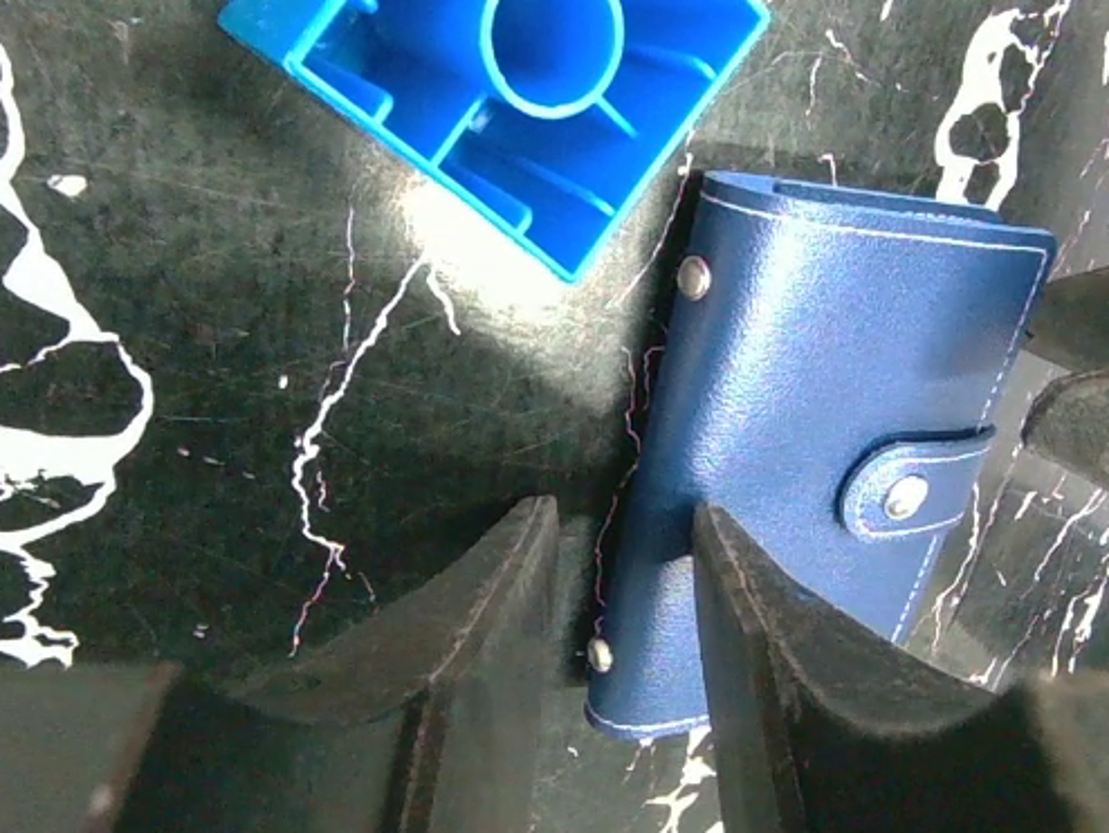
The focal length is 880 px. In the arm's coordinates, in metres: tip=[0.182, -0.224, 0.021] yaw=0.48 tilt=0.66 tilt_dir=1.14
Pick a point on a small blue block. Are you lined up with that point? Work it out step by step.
Small blue block: at (526, 28)
Going straight down, the gripper lands at: (619, 521)
Error right in the picture ≈ -0.025 m
Error up in the picture ≈ 0.080 m
Picture right, in the arm's axes = (cos(yaw), sin(yaw)) = (cos(0.48), sin(0.48)) = (0.887, 0.462)
Picture up, in the arm's axes = (-sin(yaw), cos(yaw)) = (-0.462, 0.887)
Move = error right · picture right + error up · picture up = -0.025 · (0.887, 0.462) + 0.080 · (-0.462, 0.887) = (-0.059, 0.059) m
Target = tip + move = (0.182, -0.224) + (-0.059, 0.059) = (0.123, -0.165) m
Distance to move = √((-0.059)² + 0.059²) = 0.083 m
Lined up (within 0.02 m)? 0.083 ≥ 0.02, so no
